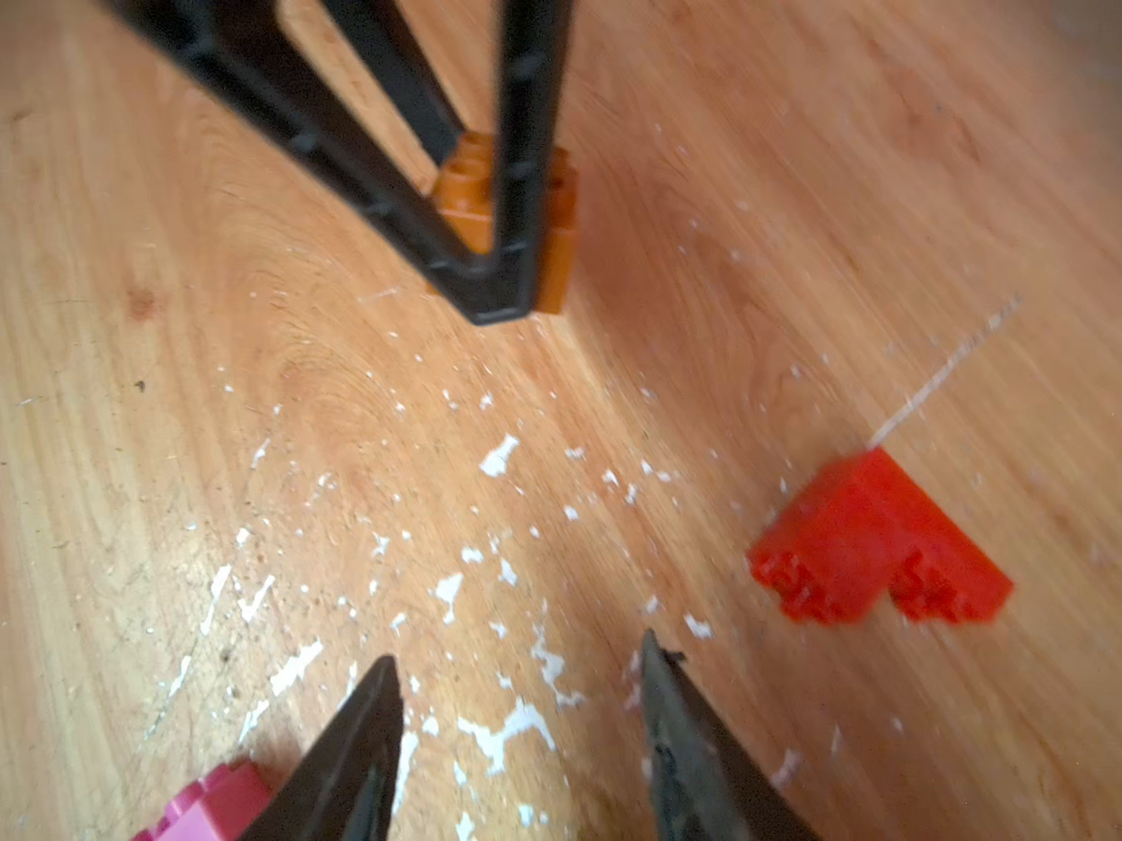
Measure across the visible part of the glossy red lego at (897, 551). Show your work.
True span ≈ 6.2 cm
Edges: (825, 623), (941, 510)
Span in the image = √((941 - 825)² + (623 - 510)²) = 162 px
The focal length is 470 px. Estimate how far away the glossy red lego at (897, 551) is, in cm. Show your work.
Distance = focal length × true span / span in the image = 470 × 6.2 / 162 = 18.0 cm
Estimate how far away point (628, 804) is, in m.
0.167
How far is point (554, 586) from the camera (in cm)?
18.8
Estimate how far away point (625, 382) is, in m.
0.220
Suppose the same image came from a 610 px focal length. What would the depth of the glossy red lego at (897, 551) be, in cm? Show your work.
Distance = focal length × true span / span in the image = 610 × 6.2 / 162 = 23.3 cm
